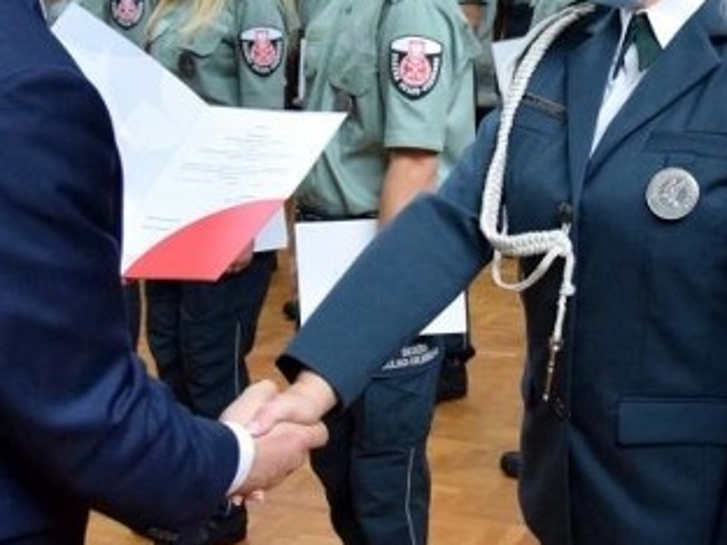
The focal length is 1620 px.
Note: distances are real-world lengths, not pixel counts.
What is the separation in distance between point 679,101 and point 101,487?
80 cm

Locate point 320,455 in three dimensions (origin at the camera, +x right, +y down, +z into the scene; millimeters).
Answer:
(-85, 376, 3376)

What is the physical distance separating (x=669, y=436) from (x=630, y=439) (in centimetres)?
5

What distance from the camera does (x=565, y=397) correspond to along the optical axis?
2.02 meters

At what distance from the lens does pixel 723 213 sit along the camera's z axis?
1.90 metres

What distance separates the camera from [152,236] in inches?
109

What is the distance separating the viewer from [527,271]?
2081 millimetres

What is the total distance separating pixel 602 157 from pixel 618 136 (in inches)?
1.3

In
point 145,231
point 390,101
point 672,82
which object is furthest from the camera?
point 390,101

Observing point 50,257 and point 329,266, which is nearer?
point 50,257

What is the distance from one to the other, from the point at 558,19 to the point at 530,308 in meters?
0.39

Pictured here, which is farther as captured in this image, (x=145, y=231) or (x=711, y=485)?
(x=145, y=231)

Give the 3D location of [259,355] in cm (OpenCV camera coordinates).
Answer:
(-36, 30, 593)

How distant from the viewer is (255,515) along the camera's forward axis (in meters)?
4.41

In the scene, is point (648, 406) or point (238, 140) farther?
point (238, 140)

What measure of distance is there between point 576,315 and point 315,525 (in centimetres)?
244

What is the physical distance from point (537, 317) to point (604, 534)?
295mm

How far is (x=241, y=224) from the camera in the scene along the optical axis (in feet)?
8.84

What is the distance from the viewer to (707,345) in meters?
1.94

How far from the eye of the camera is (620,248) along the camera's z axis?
1.93 metres

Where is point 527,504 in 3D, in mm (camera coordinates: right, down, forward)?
(214, 302, 2103)

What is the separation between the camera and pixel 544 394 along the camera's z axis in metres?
2.07

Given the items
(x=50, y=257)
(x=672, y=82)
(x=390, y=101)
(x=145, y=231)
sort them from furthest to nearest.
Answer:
1. (x=390, y=101)
2. (x=145, y=231)
3. (x=672, y=82)
4. (x=50, y=257)
